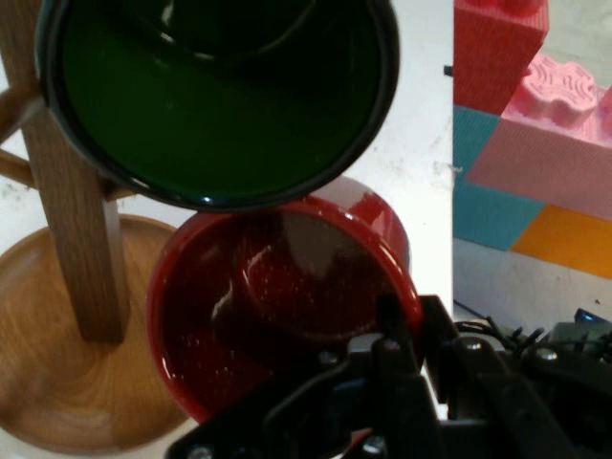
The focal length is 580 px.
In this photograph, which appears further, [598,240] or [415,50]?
[598,240]

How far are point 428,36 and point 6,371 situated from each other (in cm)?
46.6

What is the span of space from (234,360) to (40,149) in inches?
4.01

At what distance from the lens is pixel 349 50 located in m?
0.157

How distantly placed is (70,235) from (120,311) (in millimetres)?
77

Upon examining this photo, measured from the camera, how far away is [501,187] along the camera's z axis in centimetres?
103.9

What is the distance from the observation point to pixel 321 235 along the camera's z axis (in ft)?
0.746

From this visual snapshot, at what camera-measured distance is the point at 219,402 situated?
206 millimetres

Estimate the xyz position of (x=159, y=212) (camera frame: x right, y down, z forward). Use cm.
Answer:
(-10.3, -1.1, 40.3)

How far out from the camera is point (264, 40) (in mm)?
179

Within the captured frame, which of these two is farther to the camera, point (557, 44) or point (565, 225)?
point (557, 44)

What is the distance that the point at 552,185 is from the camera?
1.005 m

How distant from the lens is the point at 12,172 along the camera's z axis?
0.721 ft

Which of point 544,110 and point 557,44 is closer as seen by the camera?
point 544,110

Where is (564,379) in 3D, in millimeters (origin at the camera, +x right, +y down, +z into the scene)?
(57, 33, 129)

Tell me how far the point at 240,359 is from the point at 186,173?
83mm

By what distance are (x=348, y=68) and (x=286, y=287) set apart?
10.5 centimetres

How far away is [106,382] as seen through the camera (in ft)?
1.039

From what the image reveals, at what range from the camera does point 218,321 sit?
0.734ft

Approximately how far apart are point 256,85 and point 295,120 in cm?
1.9

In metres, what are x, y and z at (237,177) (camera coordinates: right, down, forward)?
(-0.021, -0.016, 0.175)

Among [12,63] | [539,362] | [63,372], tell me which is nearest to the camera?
[539,362]

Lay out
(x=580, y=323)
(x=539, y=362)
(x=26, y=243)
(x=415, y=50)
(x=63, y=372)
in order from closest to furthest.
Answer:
(x=539, y=362)
(x=63, y=372)
(x=26, y=243)
(x=415, y=50)
(x=580, y=323)
